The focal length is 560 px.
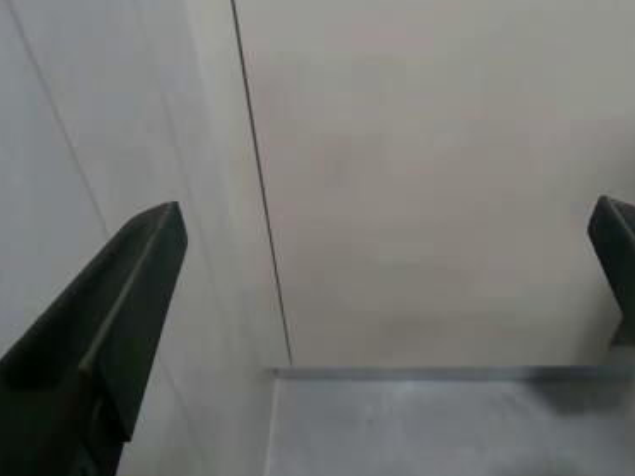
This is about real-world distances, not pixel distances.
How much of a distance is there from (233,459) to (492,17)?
0.457 m

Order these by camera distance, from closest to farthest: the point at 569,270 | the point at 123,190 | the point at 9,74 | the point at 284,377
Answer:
the point at 9,74
the point at 123,190
the point at 569,270
the point at 284,377

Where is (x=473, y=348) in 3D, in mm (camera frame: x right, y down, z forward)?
(200, 142, 695)

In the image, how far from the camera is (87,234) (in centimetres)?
23.9

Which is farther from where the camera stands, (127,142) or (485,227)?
(485,227)

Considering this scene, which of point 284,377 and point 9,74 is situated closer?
point 9,74

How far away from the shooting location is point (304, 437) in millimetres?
756

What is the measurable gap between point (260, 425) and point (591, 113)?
0.507 metres

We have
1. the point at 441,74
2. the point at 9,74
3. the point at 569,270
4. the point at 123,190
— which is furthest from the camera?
the point at 569,270

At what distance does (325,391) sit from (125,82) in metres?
0.614

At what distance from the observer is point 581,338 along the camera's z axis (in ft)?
2.225

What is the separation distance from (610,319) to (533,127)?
1.088 ft

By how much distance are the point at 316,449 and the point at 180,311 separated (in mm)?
433

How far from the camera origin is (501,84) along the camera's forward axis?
1.388 ft

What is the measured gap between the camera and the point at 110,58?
10.23 inches

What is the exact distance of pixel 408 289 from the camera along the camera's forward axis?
0.615 meters

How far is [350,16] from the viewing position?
1.287ft

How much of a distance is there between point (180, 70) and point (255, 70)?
0.235 ft

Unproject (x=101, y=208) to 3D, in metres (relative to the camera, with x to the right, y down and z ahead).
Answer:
(-0.095, -0.013, 0.251)

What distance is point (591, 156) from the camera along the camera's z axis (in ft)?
1.549

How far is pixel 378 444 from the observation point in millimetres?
742

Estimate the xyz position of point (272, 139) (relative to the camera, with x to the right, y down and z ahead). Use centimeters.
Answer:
(-3.7, -8.3, 47.0)

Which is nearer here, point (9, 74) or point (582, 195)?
point (9, 74)
